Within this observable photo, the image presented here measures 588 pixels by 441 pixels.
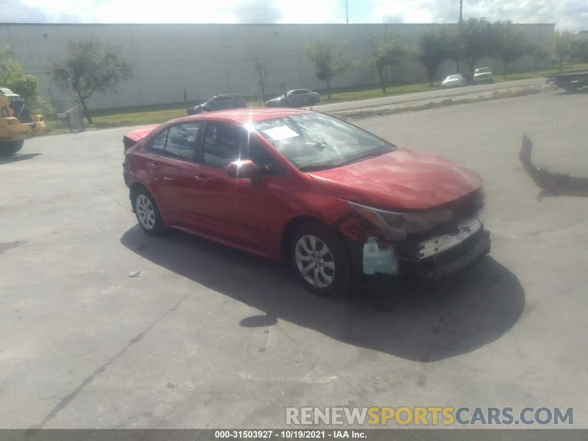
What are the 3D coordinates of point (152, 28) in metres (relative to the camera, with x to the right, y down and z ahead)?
(-14.51, -19.68, 54.97)

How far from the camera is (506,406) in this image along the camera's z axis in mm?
3270

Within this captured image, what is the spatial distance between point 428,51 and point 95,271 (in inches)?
2576

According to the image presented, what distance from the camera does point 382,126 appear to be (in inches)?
747

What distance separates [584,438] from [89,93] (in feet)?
127

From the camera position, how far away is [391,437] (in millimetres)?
3117

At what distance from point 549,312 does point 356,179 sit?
190 centimetres

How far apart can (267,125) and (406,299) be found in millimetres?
2282

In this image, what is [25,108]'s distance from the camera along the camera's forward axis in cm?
1761

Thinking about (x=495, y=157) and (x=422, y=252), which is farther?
(x=495, y=157)

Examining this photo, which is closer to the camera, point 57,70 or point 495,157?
point 495,157

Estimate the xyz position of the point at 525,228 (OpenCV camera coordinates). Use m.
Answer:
(2.78, 0.10, 6.43)

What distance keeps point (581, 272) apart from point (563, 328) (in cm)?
121

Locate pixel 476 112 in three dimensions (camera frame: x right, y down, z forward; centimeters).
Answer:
(696, -412, 2056)

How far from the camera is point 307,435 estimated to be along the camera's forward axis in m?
3.19

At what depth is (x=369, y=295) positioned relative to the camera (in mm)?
4852

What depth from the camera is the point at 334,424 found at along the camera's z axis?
3.26m

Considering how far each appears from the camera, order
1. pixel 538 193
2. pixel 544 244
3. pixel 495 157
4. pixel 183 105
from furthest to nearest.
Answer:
pixel 183 105 > pixel 495 157 > pixel 538 193 > pixel 544 244

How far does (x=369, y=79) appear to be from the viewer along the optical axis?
2795 inches

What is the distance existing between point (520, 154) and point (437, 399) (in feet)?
24.7

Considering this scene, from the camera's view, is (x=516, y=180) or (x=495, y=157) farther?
(x=495, y=157)

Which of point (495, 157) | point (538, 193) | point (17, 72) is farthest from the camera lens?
point (17, 72)

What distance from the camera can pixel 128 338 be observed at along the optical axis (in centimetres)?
448
